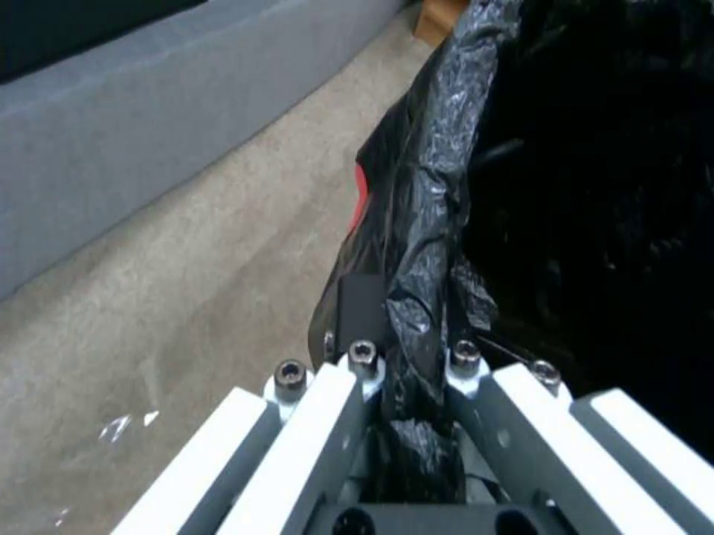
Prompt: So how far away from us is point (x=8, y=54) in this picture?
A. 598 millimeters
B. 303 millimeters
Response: B

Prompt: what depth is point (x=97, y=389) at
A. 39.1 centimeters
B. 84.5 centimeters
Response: A

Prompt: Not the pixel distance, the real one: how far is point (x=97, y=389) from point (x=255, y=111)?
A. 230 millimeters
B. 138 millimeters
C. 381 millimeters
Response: C

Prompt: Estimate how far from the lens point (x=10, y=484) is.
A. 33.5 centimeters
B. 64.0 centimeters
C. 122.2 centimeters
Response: A

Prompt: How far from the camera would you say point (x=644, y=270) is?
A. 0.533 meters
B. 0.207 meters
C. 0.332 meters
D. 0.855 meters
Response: B

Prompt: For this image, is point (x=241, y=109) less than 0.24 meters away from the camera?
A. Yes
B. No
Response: B

